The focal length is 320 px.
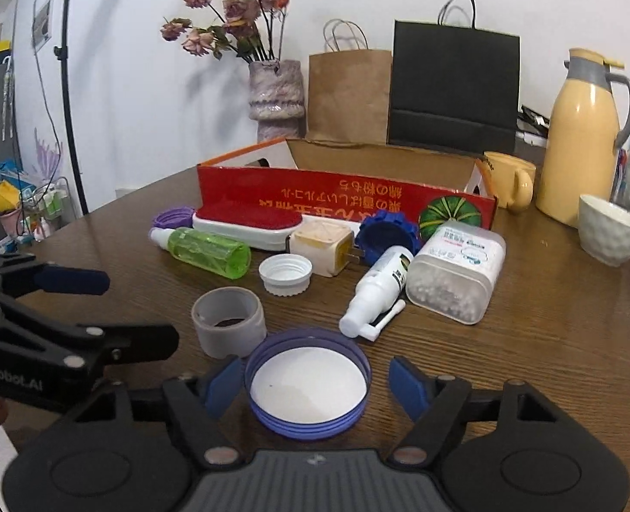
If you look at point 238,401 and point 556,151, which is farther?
point 556,151

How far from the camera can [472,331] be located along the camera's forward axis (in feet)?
0.669

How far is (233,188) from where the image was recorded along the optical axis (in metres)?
0.352

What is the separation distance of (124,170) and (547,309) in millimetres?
1449

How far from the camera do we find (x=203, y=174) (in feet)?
1.182

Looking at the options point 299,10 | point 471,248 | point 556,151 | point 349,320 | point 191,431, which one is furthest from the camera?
point 299,10

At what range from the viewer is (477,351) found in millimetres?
187

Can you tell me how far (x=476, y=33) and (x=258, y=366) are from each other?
25.45 inches

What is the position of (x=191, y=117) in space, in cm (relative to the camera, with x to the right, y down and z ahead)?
(-39.4, -45.2, 91.6)

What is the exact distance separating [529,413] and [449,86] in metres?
0.608

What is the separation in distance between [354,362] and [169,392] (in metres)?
0.113

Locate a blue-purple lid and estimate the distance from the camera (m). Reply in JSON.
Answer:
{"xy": [308, 387], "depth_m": 0.156}

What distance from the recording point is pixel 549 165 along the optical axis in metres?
0.420

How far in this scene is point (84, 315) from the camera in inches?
8.77

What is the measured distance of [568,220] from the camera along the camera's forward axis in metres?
0.399

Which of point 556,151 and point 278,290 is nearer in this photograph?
point 278,290

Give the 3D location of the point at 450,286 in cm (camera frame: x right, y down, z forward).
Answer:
(9.4, 2.0, 20.9)

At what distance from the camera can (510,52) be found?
423 millimetres
